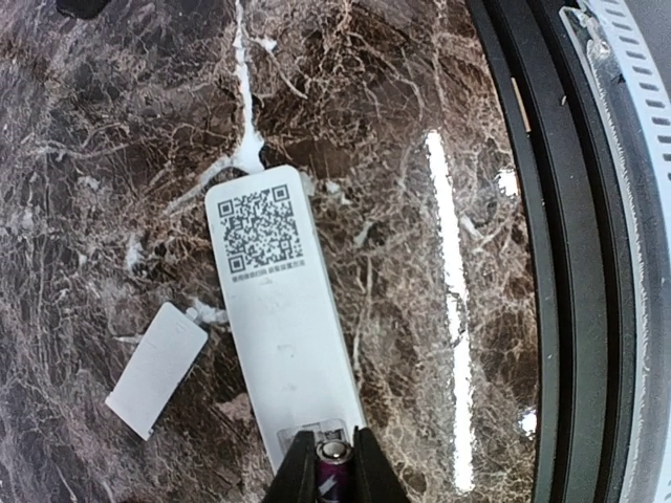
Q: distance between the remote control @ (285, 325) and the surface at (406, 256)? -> That's roughly 5.3 cm.
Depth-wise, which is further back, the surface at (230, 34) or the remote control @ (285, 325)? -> Probably the surface at (230, 34).
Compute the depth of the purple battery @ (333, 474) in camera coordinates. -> It's 7.6 cm away.
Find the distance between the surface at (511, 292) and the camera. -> Roughly 13.1 cm.
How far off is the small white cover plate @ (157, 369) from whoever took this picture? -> Estimated at 13.3 cm.
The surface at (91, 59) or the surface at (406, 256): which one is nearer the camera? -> Closer: the surface at (406, 256)
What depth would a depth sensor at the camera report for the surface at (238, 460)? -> The camera is 13.1 cm from the surface at (238, 460).
